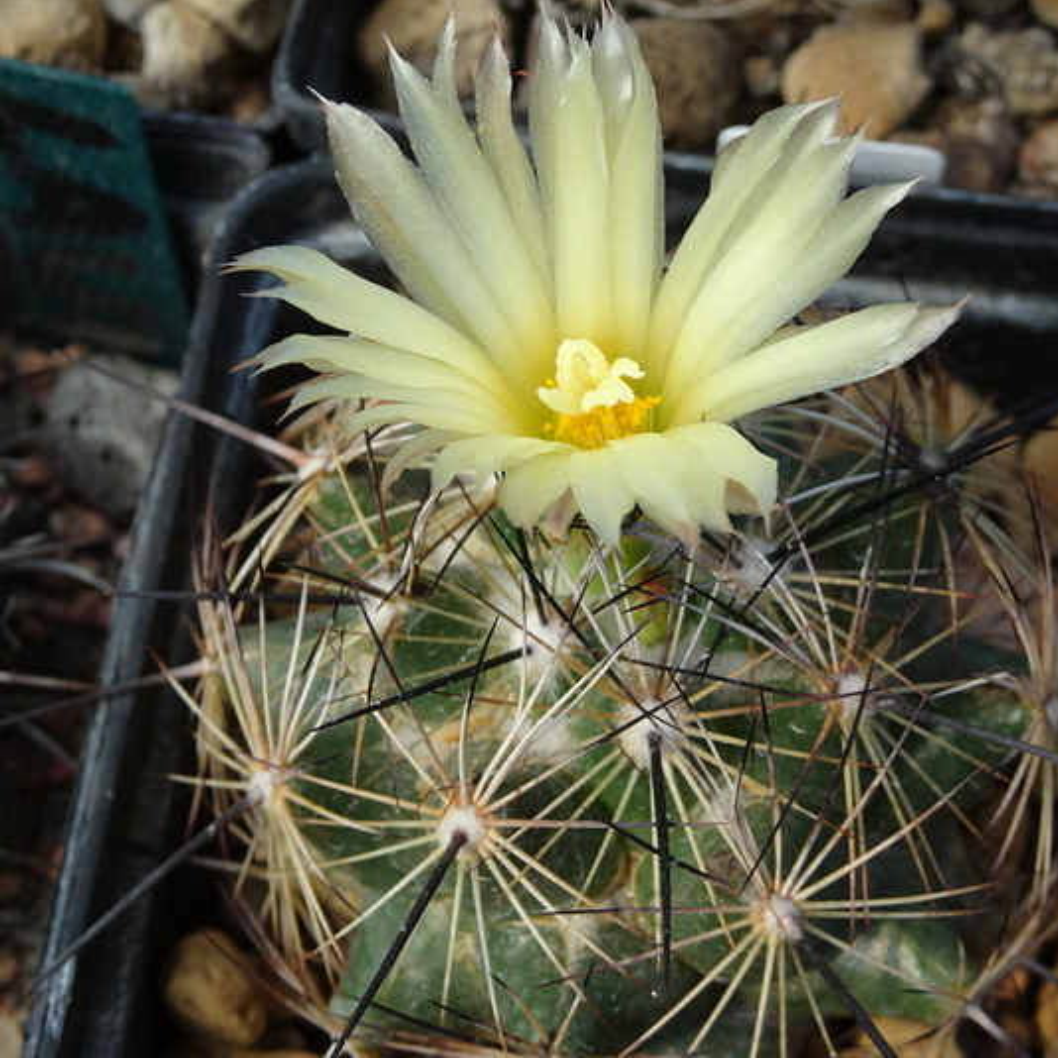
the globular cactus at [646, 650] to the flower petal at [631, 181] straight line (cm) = 3.2
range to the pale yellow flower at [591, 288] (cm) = 14.1
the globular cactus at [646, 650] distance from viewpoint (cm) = 14.7
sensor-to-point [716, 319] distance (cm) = 13.7
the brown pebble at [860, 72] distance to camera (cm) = 22.3
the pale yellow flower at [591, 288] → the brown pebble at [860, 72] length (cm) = 9.1
